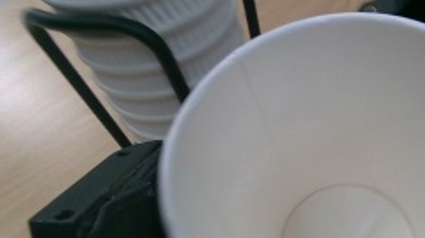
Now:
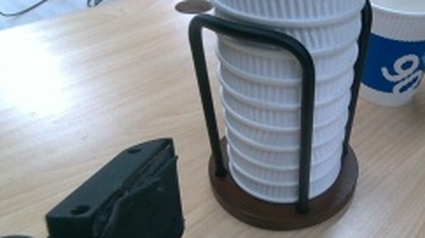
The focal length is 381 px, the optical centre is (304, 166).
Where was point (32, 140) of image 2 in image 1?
out of view
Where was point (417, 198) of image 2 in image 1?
hidden
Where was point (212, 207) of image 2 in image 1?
hidden
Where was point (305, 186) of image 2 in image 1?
hidden
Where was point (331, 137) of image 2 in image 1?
hidden
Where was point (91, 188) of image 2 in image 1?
on the gripper
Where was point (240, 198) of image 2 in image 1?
hidden
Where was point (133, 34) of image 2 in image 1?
hidden
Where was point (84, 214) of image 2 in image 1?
on the gripper
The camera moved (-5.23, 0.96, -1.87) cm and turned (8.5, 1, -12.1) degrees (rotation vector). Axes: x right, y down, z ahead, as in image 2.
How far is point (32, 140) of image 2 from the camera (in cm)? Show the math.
Same point in image 1: out of view, so can't triangulate
Estimated depth ≈ 29.8 cm
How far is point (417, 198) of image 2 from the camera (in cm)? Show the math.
Same point in image 1: hidden, so can't triangulate
Estimated depth ≈ 27.4 cm
